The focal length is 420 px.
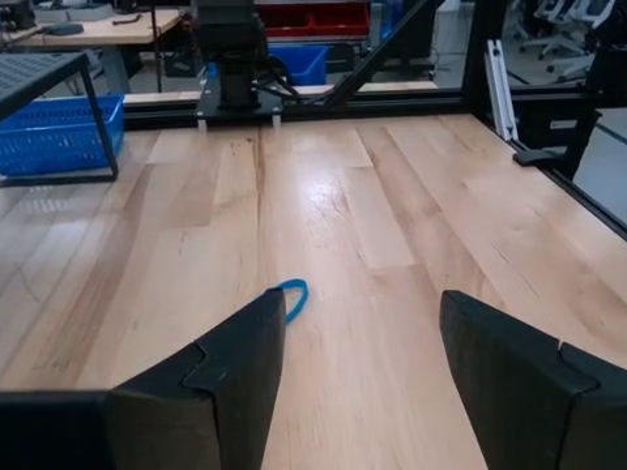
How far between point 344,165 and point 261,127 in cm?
17.3

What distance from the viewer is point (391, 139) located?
58.1 cm

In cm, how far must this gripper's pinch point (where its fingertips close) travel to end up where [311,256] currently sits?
26.1

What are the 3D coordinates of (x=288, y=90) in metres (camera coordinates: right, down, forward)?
(-0.040, -0.230, 0.678)

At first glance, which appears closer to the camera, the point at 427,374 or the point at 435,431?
the point at 435,431

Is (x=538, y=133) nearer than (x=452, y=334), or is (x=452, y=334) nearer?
(x=452, y=334)

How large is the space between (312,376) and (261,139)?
396 mm

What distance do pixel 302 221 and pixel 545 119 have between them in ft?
1.642

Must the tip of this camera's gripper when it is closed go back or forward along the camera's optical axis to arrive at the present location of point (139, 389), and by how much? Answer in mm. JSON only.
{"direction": "back", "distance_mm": 49}

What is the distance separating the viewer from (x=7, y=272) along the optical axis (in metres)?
0.363

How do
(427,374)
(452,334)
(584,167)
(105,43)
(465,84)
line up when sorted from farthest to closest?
(584,167)
(105,43)
(465,84)
(427,374)
(452,334)

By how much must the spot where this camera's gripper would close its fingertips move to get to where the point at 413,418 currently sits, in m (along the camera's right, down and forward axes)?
(0.044, 0.087, 0.133)

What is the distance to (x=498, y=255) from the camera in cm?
36.5

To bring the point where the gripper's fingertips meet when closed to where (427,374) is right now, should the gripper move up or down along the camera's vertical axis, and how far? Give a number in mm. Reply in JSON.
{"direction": "down", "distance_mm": 69}

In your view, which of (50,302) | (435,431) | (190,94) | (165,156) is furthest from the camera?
(190,94)

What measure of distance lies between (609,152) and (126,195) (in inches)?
115.06

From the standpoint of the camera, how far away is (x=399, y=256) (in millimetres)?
367

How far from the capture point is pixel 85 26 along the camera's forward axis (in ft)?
5.682

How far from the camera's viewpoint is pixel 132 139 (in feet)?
1.977

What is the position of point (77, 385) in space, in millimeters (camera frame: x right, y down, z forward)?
(-148, 95, 268)

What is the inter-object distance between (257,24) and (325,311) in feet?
1.404

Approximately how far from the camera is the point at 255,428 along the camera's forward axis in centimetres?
8.0

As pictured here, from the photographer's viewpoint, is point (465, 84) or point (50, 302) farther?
point (465, 84)

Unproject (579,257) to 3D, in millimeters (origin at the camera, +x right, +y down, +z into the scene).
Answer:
(232, 20, 359)

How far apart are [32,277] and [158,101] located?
16.40 inches

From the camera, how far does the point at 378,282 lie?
1.115 feet

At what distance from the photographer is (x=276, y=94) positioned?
65.0 cm
